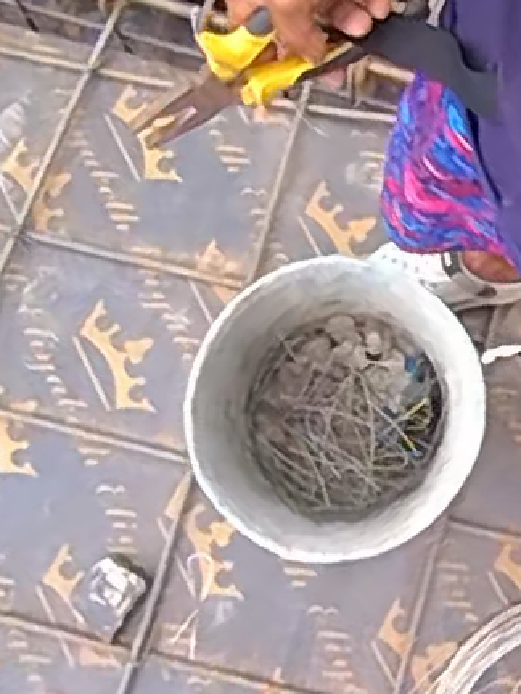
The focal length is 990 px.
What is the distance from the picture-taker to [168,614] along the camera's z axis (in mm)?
1363

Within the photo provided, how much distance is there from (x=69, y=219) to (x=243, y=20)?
2.959 ft

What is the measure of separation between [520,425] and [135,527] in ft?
1.761

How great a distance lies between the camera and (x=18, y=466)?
55.45 inches

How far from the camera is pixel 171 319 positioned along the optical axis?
4.671 ft

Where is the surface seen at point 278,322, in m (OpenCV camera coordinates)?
(0.025, -0.033, 1.255)

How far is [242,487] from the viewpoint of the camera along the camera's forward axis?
1.080 m

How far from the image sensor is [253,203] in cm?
143.3

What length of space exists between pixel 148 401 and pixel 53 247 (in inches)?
10.31

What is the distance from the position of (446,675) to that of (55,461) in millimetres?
589

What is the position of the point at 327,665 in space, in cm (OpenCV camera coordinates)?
(9.2, 41.0, 134.2)

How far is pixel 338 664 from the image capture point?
134.2 cm

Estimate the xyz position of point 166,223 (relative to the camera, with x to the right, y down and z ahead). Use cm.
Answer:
(-13.2, -18.1, 143.3)

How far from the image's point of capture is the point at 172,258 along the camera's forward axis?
1429 mm

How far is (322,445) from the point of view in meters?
1.274

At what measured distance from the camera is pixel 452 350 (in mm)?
1080

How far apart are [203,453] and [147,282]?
1.428 feet
